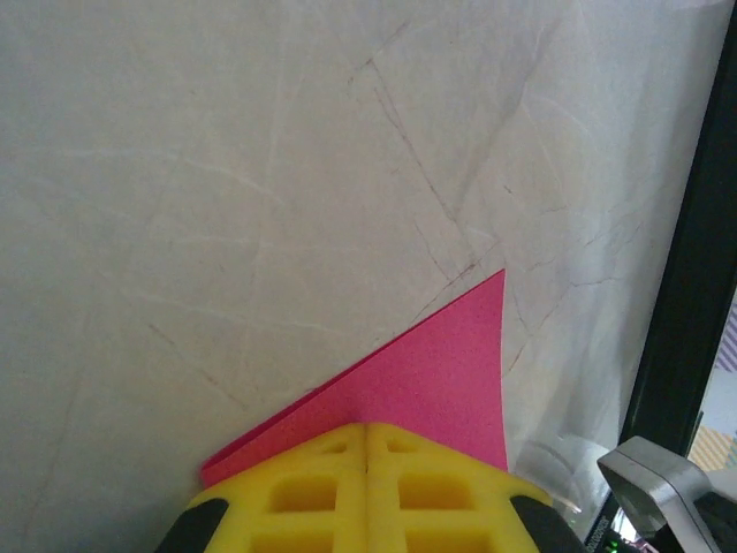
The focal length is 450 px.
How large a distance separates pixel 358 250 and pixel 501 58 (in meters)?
0.059

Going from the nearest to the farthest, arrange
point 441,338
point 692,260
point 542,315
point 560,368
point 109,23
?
point 109,23
point 441,338
point 542,315
point 560,368
point 692,260

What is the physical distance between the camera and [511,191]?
0.121 meters

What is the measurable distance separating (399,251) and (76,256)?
0.186 feet

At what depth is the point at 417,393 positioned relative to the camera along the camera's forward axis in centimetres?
10.6

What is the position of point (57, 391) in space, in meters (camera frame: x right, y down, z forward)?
(-0.034, 0.013, 0.050)

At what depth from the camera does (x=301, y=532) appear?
0.059 metres

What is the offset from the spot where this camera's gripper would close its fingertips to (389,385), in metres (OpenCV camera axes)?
(0.005, -0.012, 0.005)

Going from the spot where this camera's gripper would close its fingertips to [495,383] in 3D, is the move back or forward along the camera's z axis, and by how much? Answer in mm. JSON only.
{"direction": "forward", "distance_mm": 49}

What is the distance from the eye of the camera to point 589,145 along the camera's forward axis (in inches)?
6.19

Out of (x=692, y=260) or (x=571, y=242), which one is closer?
(x=571, y=242)

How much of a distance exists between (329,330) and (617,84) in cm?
15.4

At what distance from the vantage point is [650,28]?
0.584ft

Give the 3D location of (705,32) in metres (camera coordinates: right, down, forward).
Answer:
(0.193, -0.138, 0.252)

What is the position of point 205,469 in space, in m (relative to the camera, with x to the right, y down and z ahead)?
(-0.023, 0.029, 0.067)

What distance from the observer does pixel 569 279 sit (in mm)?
175

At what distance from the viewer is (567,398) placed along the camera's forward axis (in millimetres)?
213

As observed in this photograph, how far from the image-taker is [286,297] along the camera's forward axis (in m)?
0.072

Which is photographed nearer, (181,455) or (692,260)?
(181,455)

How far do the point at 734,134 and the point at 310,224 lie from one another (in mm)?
362

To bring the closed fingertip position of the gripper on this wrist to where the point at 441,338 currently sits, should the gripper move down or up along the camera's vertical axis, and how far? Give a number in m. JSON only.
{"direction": "up", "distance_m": 0.021}

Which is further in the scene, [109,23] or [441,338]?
[441,338]

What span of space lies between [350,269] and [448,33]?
0.161ft

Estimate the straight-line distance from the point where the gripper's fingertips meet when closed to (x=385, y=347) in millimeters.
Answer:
21

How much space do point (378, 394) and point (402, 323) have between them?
1.6 centimetres

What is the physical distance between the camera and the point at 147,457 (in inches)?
2.37

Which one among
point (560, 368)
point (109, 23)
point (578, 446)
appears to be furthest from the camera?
point (578, 446)
